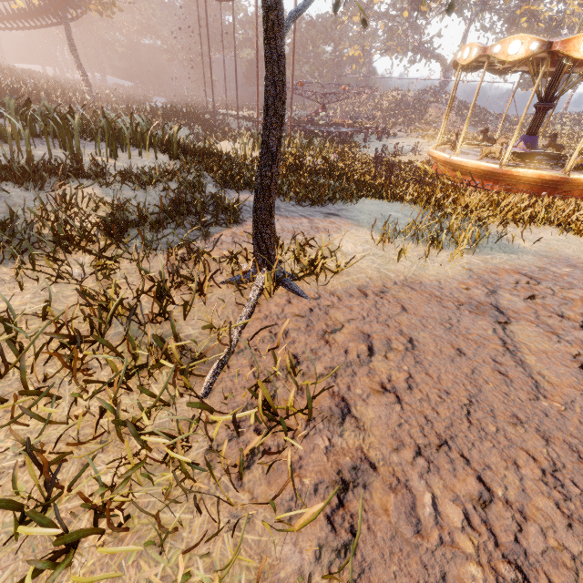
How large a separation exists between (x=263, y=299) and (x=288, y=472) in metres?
1.82

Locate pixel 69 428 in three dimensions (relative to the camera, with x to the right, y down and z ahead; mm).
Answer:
(-1353, 836, 1778)

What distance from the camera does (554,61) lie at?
12.6m

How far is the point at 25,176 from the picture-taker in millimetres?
4883

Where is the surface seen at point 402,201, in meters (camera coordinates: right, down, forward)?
(2.65, -2.15, 6.97)

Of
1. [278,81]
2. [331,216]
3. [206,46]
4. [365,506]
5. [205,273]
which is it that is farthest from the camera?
[206,46]

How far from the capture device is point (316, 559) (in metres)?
1.43

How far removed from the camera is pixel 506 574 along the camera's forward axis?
146cm

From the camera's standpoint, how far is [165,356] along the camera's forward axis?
87.6 inches

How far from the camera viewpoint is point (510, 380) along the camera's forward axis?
2.52 metres

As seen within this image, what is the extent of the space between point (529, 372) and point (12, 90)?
29448 millimetres

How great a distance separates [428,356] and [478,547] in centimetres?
141

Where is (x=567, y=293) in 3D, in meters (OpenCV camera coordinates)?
(3.55, 0.03, 3.76)

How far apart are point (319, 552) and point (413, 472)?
0.75 metres

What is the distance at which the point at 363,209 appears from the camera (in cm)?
618

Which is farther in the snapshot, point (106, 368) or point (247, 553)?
point (106, 368)

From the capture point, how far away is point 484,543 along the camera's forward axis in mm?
1561

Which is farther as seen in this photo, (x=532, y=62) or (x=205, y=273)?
(x=532, y=62)

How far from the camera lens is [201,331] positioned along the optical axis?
2703 millimetres

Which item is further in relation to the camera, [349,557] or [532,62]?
[532,62]

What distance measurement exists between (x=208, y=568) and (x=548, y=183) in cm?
1429

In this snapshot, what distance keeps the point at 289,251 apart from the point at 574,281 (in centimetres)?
400

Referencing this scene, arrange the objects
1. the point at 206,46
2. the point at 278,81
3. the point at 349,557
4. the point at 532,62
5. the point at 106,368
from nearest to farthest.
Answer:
the point at 349,557 < the point at 106,368 < the point at 278,81 < the point at 532,62 < the point at 206,46
